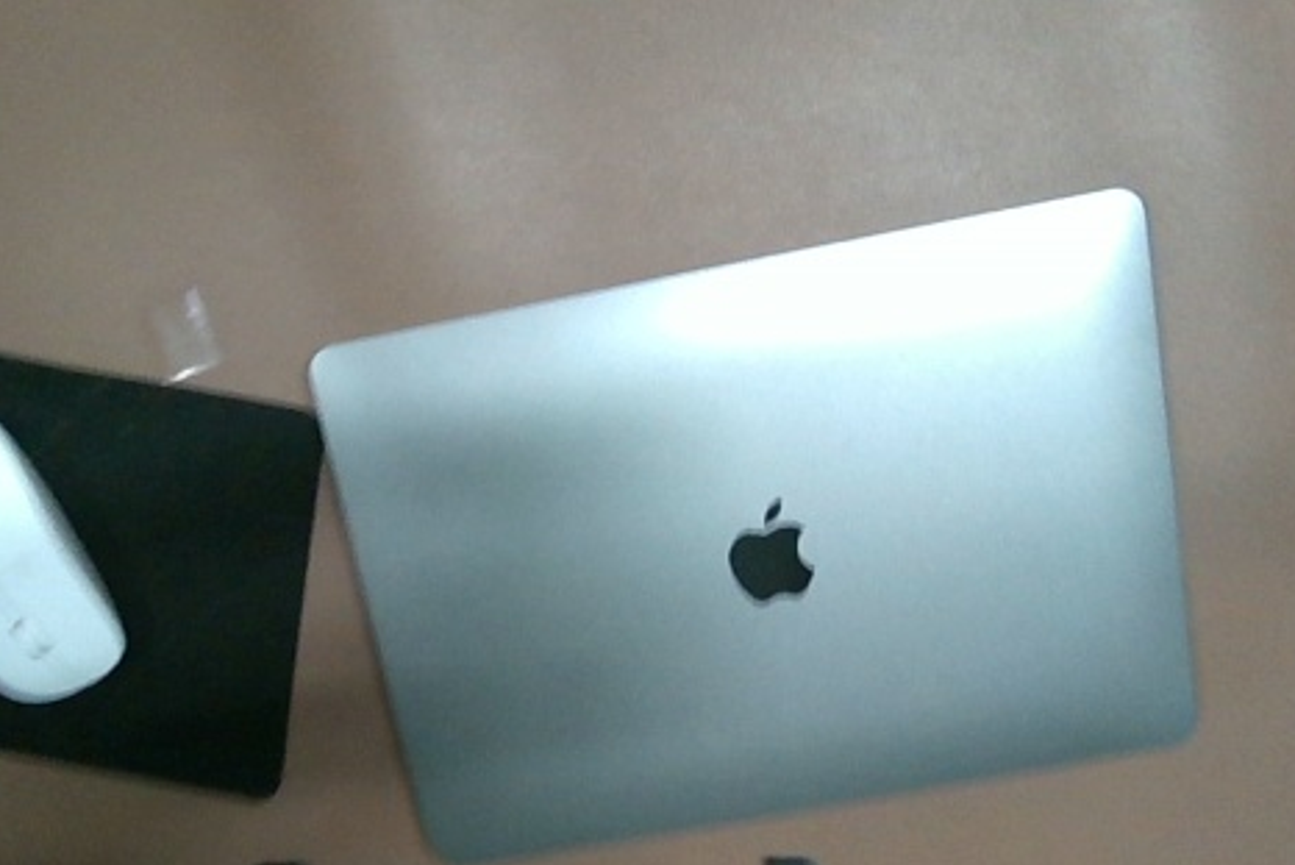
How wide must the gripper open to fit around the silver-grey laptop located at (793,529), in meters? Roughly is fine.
I'd estimate 0.21 meters.
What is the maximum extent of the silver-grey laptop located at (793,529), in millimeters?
I'd say 303 millimeters.
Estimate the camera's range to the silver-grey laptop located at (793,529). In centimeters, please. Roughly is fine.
Estimated at 40 centimeters.
